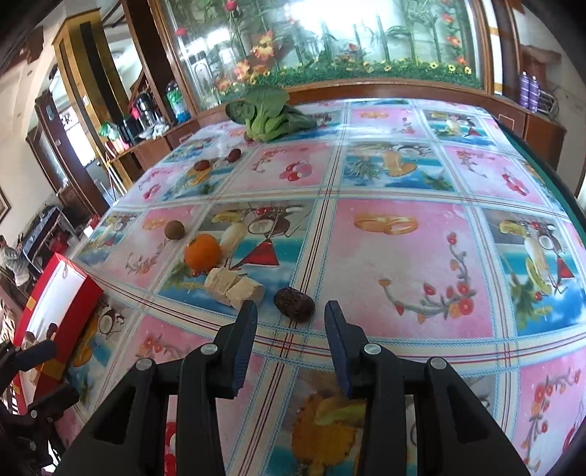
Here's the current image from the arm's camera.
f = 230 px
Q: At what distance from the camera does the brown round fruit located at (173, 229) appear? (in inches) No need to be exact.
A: 9in.
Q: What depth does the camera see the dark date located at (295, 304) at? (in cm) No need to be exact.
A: 13cm.
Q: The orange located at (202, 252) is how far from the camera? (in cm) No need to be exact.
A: 17cm.
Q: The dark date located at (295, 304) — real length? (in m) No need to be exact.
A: 0.03m.
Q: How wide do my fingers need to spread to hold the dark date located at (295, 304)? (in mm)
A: 18mm.
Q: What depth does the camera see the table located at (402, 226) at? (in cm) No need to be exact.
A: 17cm.
